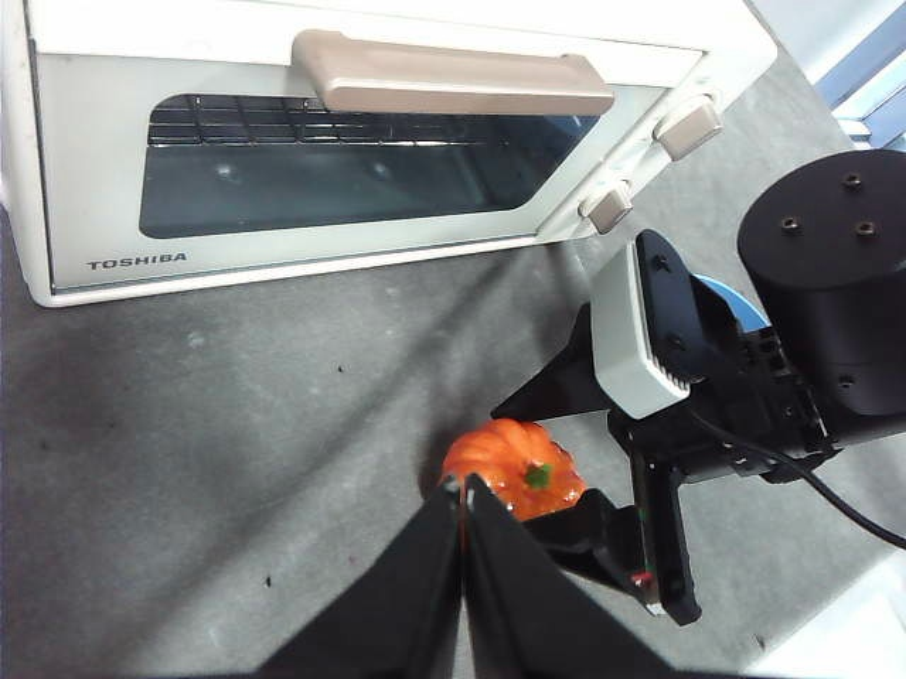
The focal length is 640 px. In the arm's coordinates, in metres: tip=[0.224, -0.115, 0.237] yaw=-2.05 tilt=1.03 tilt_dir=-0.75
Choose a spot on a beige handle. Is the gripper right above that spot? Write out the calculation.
Beige handle: pixel (453, 78)
Spot straight below the gripper: (272, 655)
Offset right in the image: about 0.005 m
Offset up in the image: about 0.164 m
Image right, in the arm's axes = (cos(yaw), sin(yaw)) = (cos(-2.05), sin(-2.05)) = (-0.461, -0.887)
Image up, in the arm's axes = (-sin(yaw), cos(yaw)) = (0.887, -0.461)
Move = offset right * image right + offset up * image up = 0.005 * (-0.461, -0.887) + 0.164 * (0.887, -0.461) = (0.143, -0.080) m
New position = tip + move = (0.224, -0.115) + (0.143, -0.080) = (0.367, -0.195) m
Distance to move = sqrt(0.143^2 + (-0.080)^2) = 0.164 m
Lined up (within 0.02 m)? 0.164 >= 0.02, so no
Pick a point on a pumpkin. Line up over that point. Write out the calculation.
Pumpkin: pixel (510, 464)
Spot straight below the gripper: (272, 655)
Offset right in the image: about 0.098 m
Offset up in the image: about 0.087 m
Image right, in the arm's axes = (cos(yaw), sin(yaw)) = (cos(-2.05), sin(-2.05)) = (-0.461, -0.887)
Image up, in the arm's axes = (-sin(yaw), cos(yaw)) = (0.887, -0.461)
Move = offset right * image right + offset up * image up = 0.098 * (-0.461, -0.887) + 0.087 * (0.887, -0.461) = (0.032, -0.127) m
New position = tip + move = (0.224, -0.115) + (0.032, -0.127) = (0.256, -0.242) m
Distance to move = sqrt(0.032^2 + (-0.127)^2) = 0.131 m
Lined up before moving (within 0.02 m)? 0.131 >= 0.02, so no
